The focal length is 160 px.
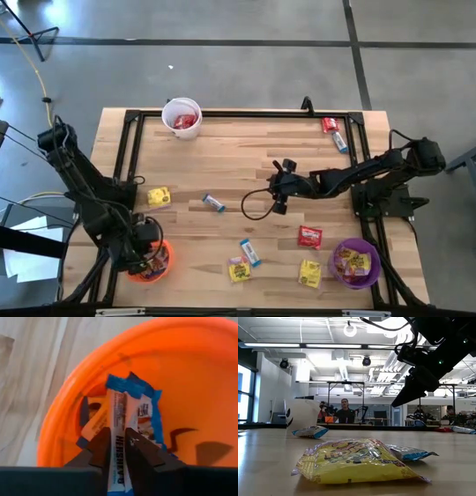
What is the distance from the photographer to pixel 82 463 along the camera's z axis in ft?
0.194

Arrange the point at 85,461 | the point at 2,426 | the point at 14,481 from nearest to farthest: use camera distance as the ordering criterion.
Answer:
the point at 14,481, the point at 85,461, the point at 2,426

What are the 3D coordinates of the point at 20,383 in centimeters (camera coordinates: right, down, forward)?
(-10.2, -2.3, 15.7)

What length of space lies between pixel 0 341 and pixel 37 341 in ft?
0.116

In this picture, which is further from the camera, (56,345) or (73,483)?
(56,345)

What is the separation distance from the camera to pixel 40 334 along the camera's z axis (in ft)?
0.523

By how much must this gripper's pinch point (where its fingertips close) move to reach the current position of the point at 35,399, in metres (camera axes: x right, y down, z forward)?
(-0.089, -0.028, 0.053)

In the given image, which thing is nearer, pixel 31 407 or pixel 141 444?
pixel 141 444

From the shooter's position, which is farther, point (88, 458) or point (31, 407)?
point (31, 407)

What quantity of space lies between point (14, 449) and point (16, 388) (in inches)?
2.56

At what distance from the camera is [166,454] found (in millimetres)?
69

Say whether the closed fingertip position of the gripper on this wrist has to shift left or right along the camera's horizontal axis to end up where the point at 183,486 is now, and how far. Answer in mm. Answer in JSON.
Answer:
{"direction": "right", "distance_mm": 17}

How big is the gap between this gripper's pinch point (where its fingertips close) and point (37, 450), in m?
0.109

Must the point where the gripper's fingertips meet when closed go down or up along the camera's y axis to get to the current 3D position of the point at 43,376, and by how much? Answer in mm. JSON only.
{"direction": "up", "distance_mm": 52}

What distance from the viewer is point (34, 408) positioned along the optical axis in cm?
16.3

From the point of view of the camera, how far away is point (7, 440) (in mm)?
157

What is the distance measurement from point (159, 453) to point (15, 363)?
162 mm

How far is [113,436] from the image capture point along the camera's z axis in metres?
0.094

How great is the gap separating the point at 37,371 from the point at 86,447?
126 millimetres

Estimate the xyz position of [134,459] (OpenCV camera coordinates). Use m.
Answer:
(0.008, 0.027, 0.081)

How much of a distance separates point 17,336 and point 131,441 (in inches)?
6.16

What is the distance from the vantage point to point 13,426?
158 mm

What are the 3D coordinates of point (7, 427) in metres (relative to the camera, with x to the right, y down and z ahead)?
(-0.117, 0.022, 0.157)

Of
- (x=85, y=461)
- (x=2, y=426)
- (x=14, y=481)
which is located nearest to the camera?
(x=14, y=481)

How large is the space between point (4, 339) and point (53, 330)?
0.049 meters

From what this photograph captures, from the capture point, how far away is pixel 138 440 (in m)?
0.084

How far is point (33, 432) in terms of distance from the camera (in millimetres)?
165
